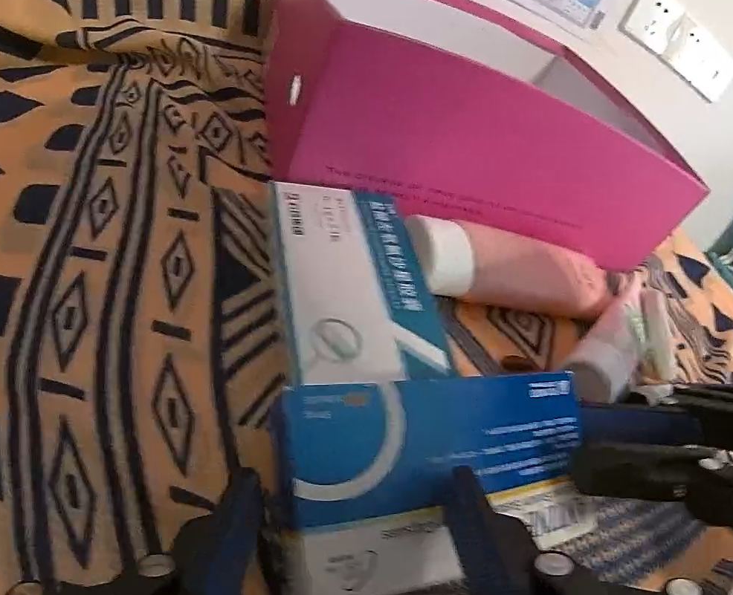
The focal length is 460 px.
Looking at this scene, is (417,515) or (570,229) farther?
(570,229)

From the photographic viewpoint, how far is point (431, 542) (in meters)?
0.112

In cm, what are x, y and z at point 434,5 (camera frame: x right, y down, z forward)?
(6.3, -27.2, 35.9)

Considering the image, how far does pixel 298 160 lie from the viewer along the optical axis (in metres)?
0.208

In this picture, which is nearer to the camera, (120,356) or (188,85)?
(120,356)

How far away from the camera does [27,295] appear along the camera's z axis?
147 millimetres

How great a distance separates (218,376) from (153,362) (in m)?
0.025

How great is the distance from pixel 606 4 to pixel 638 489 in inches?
21.50

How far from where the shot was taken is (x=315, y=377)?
0.149 meters

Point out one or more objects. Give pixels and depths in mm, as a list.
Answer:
- blue box (427,469): 119 mm
- patterned cloth (56,358): 134 mm
- open pink box (465,135): 211 mm

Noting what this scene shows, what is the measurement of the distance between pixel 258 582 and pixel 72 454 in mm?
70

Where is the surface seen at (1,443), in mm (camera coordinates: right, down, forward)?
(-117, 42, 106)

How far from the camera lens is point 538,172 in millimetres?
236

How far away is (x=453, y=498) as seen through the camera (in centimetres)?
10.3

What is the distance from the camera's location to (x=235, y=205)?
22.1cm

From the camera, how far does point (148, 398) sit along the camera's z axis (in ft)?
0.456

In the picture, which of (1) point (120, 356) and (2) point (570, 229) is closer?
(1) point (120, 356)
